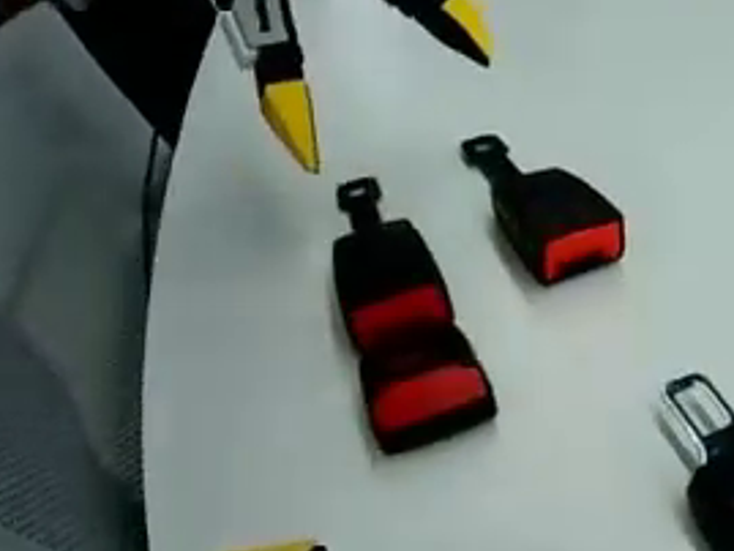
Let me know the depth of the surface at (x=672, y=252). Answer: about 296 millimetres
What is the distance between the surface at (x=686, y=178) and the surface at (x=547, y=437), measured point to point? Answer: about 228 millimetres
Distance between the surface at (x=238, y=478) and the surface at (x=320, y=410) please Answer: about 51 millimetres
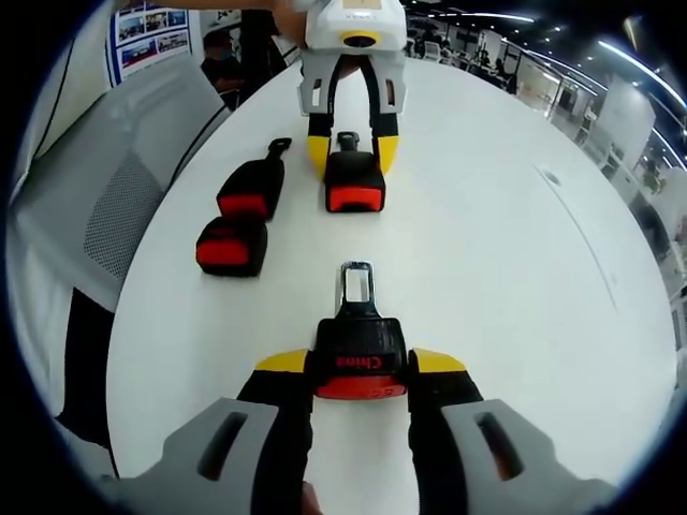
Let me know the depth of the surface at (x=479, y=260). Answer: about 179 millimetres
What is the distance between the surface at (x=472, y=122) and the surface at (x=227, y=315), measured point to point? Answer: about 490 millimetres
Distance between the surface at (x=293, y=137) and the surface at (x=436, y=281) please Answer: about 270 millimetres
